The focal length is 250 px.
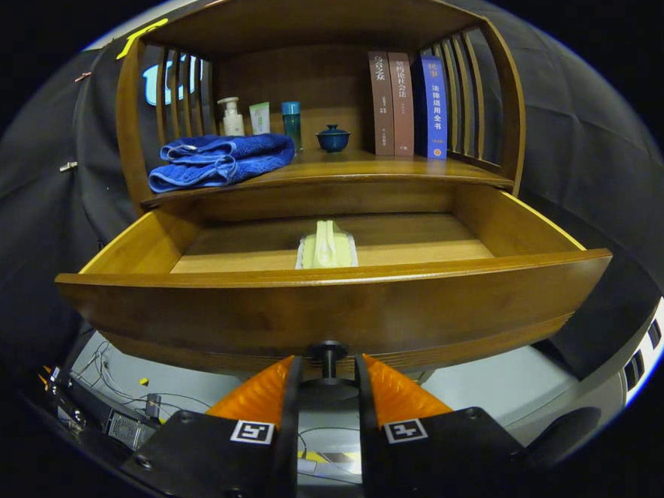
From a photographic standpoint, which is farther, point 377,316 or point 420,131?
point 420,131

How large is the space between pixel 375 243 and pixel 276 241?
0.15 metres

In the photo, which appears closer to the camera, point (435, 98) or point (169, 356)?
point (169, 356)

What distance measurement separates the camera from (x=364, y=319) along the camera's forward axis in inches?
5.40

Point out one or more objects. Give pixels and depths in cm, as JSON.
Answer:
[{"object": "pale yellow-green packet", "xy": [325, 244], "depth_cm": 27.8}, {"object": "teal bottle", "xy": [292, 123], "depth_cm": 45.6}, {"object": "folded blue towel", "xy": [220, 161], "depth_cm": 27.4}, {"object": "white pump bottle", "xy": [231, 118], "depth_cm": 43.0}, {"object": "small dark knob", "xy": [328, 354], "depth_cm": 13.9}, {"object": "small dark blue lidded pot", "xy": [332, 138], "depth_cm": 44.8}]

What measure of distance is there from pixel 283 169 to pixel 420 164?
20.6 cm

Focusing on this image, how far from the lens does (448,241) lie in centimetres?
34.7

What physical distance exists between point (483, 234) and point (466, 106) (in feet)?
0.94

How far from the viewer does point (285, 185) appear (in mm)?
283

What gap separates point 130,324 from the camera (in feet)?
0.48

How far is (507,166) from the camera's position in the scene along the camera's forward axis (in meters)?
0.28

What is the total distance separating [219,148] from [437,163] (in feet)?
1.11

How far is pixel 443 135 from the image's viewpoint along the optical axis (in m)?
0.39

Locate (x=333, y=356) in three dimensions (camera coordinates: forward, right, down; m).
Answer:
(0.138, 0.001, 0.076)

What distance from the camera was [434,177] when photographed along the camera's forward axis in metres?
0.28

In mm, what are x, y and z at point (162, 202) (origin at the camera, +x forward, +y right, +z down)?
(275, -233, -78)

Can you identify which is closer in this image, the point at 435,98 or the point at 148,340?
the point at 148,340

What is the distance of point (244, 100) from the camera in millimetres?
487
